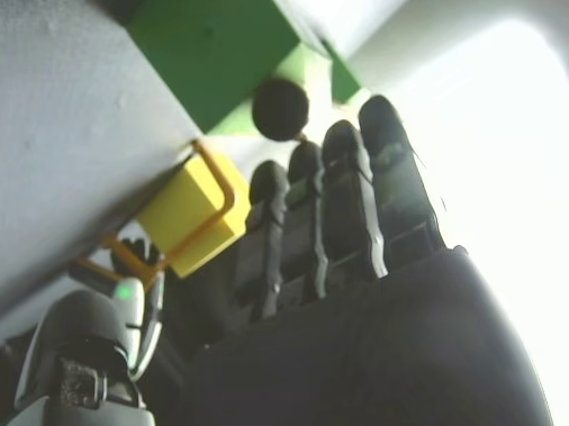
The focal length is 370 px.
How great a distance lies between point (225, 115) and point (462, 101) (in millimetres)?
495

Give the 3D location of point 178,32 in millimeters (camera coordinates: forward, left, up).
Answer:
(170, 47, 79)

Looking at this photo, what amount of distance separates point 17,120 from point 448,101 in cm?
54.5

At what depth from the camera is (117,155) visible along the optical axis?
0.298 meters

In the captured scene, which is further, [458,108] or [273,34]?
[458,108]

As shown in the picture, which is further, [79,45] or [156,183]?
[156,183]

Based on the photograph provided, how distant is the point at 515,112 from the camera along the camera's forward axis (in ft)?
1.770

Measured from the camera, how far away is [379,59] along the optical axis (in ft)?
1.864

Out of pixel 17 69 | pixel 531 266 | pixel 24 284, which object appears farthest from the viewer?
pixel 531 266

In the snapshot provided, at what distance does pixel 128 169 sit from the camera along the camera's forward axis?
1.117ft

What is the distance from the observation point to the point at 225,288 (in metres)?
0.968

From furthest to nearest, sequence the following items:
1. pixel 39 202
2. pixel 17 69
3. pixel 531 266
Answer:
pixel 531 266 → pixel 39 202 → pixel 17 69

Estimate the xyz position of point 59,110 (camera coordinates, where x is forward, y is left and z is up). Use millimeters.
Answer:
(199, 118, 53)

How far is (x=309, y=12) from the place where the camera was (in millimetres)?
337

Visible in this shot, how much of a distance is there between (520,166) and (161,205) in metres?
0.525

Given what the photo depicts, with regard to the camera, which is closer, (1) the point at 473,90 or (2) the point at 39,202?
(2) the point at 39,202

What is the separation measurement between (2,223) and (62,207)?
0.054 metres

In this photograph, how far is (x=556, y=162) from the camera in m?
0.550

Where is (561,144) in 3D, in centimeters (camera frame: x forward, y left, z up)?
(53.6, -39.4, 9.7)

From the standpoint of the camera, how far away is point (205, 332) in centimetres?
97.6

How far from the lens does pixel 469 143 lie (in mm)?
582

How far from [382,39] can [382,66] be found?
0.036 meters
